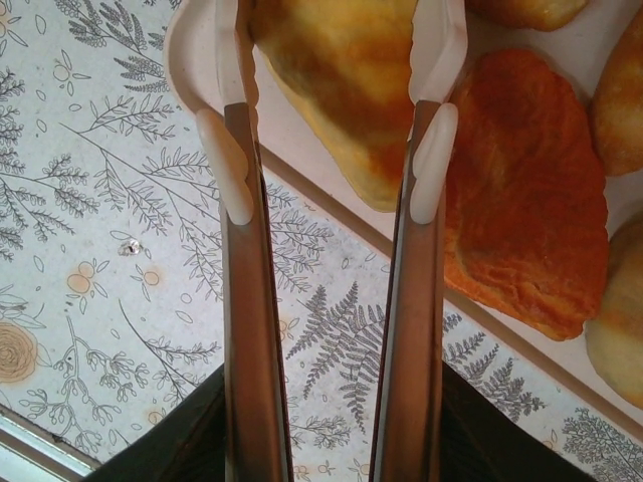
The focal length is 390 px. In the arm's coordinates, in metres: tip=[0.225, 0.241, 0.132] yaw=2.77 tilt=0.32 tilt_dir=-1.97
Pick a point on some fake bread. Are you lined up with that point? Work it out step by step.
Fake bread: pixel (343, 71)
Spot straight below the gripper: (326, 269)
Offset right in the picture ~ 0.006 m
Offset up in the picture ~ 0.084 m
Picture right, in the arm's axes = (cos(yaw), sin(yaw)) = (cos(2.77), sin(2.77)) = (-0.932, 0.363)
Picture up, in the arm's axes = (-sin(yaw), cos(yaw)) = (-0.363, -0.932)
Move = offset right * picture right + offset up * picture up = 0.006 * (-0.932, 0.363) + 0.084 * (-0.363, -0.932) = (-0.036, -0.076) m
Goal = tip + move = (0.225, 0.241) + (-0.036, -0.076) = (0.189, 0.165) m
Length of the move = sqrt((-0.036)**2 + (-0.076)**2) = 0.084 m
Lined up (within 0.02 m)? 0.084 >= 0.02, so no
